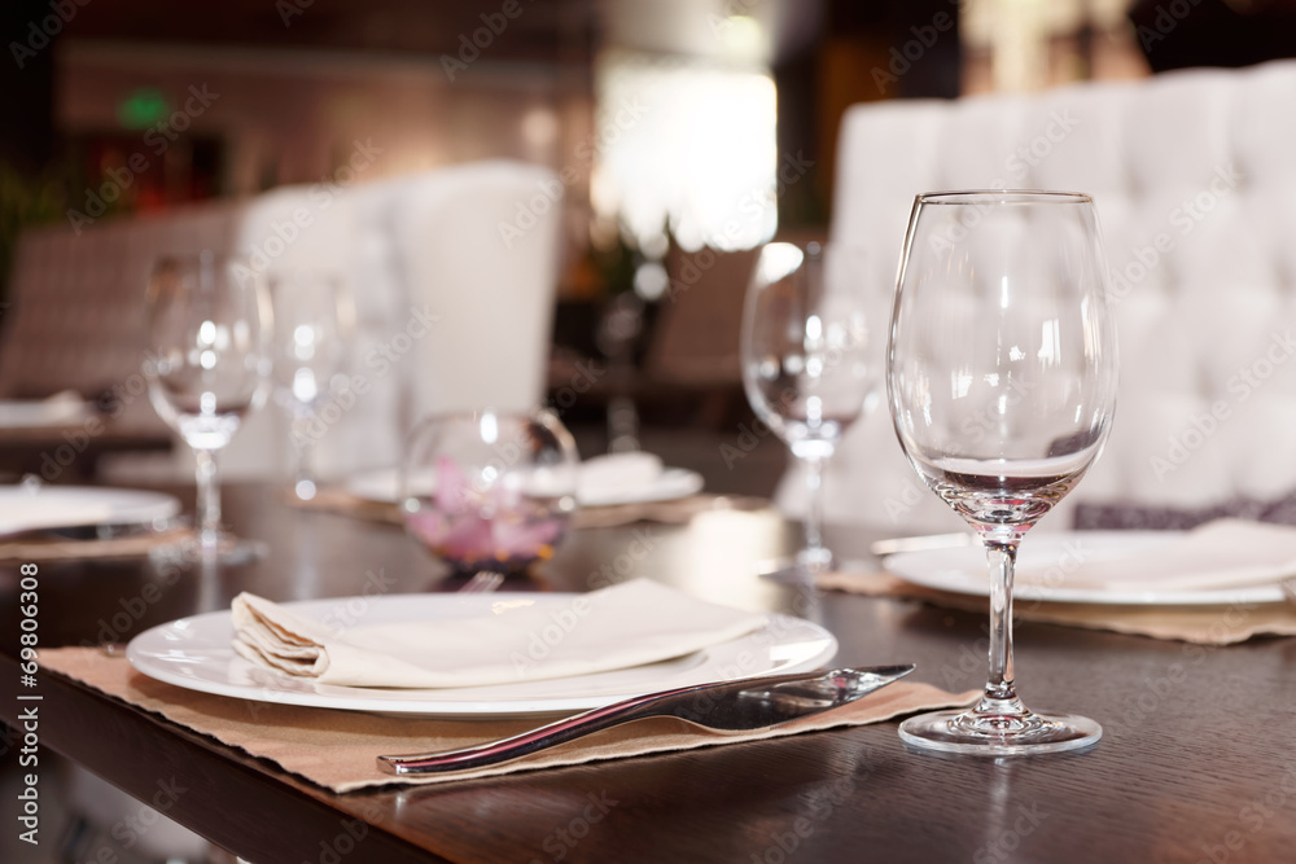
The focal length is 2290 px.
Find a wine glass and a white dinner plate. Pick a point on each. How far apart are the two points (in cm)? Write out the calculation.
Wine glass: pixel (1003, 406), depth ≈ 84.0 cm
White dinner plate: pixel (556, 696), depth ≈ 84.9 cm
Offset in the image plane ≈ 19.7 cm
Depth offset = 84.9 - 84.0 = 0.9 cm
Straight-line distance = sqrt(offset in the image plane^2 + depth offset^2) = sqrt(19.7^2 + 0.9^2) = 19.7 cm
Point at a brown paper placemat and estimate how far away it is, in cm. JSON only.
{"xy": [371, 738], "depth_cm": 84.4}
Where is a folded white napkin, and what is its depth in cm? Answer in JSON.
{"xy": [493, 637], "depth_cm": 96.7}
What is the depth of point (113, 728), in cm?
91.8
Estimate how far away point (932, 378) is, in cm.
84.6
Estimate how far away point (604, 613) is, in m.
1.008
